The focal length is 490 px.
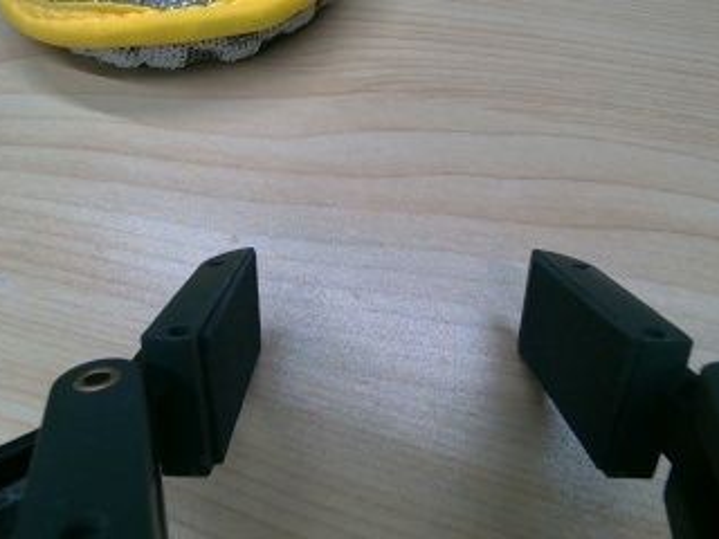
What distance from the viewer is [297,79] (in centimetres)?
14.7

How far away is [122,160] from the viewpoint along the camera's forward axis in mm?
130

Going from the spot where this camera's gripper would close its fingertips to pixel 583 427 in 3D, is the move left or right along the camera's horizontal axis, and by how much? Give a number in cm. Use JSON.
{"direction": "right", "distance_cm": 2.8}

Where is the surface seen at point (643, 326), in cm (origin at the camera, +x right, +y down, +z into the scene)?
(3.9, 0.8, 6.8)

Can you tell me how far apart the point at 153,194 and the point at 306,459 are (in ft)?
0.253

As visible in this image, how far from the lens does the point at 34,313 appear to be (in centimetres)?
10.8

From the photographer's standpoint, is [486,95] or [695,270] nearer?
[695,270]

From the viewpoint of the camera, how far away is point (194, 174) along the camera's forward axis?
0.129 m

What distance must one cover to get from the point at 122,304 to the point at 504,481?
0.293 ft

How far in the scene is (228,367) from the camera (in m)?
0.074

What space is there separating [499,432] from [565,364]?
0.97 inches

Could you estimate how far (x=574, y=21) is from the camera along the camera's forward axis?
16.4cm

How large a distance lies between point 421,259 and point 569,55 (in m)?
0.092

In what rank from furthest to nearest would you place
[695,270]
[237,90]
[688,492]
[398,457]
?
1. [237,90]
2. [695,270]
3. [398,457]
4. [688,492]

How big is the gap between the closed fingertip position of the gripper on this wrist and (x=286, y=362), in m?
0.027

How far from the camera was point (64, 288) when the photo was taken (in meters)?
0.111

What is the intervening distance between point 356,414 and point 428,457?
0.016 m

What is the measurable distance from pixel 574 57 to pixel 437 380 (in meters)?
0.117

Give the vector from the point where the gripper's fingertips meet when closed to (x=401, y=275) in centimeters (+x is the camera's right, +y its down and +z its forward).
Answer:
(0.3, -0.7, 0.3)

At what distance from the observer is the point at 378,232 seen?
121 mm

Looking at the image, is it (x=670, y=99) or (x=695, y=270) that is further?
(x=670, y=99)

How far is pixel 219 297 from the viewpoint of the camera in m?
0.074

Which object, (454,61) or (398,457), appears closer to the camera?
(398,457)

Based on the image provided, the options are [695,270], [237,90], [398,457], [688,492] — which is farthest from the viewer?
[237,90]

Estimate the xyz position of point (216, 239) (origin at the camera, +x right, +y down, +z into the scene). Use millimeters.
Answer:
(-35, -7, 119)

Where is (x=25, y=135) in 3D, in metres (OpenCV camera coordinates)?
(-0.094, -0.037, 0.134)

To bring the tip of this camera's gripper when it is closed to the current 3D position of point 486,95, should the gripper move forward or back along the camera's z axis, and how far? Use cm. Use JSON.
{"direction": "forward", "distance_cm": 3.3}
